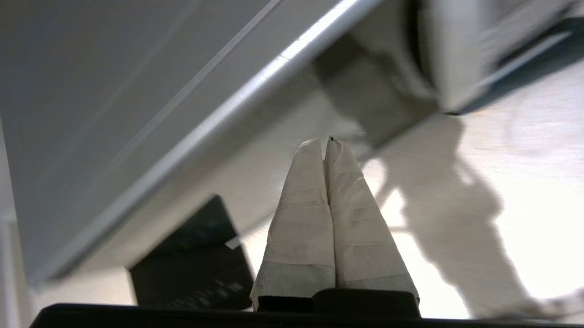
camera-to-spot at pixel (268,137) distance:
21.7 cm.
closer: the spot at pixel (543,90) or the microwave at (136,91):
The microwave at (136,91).
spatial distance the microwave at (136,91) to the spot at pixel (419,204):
32.3 cm.
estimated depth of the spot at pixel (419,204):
35.9 cm.
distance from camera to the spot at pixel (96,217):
20.5 cm.
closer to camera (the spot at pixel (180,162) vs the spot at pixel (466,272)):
The spot at pixel (180,162).
